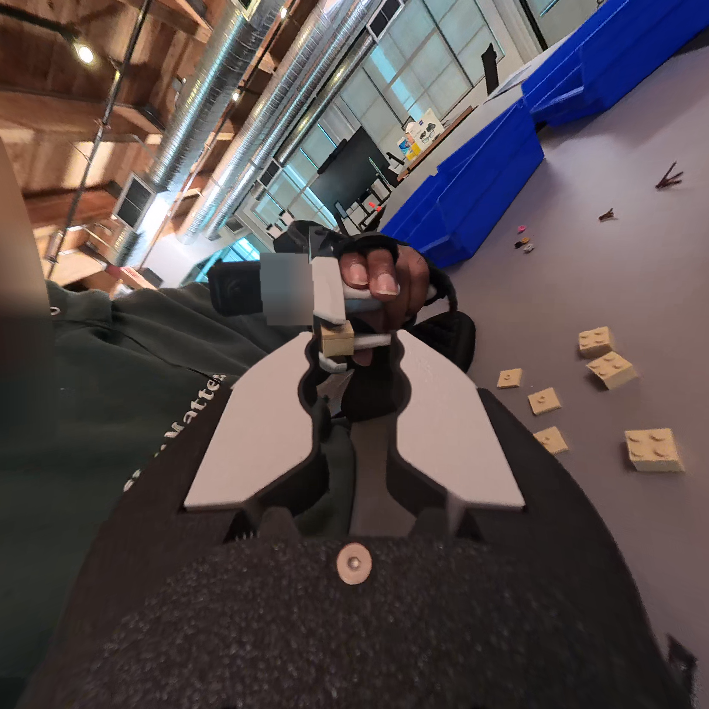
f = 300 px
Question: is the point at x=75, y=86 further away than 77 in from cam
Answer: yes

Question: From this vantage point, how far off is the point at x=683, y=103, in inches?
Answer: 12.9 in

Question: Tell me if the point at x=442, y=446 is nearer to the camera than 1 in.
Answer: no

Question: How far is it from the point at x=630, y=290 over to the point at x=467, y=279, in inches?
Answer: 8.3 in

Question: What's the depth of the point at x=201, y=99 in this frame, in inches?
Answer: 121.2 in

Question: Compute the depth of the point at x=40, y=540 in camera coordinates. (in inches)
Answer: 6.8 in

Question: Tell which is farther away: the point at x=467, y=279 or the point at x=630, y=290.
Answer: the point at x=467, y=279

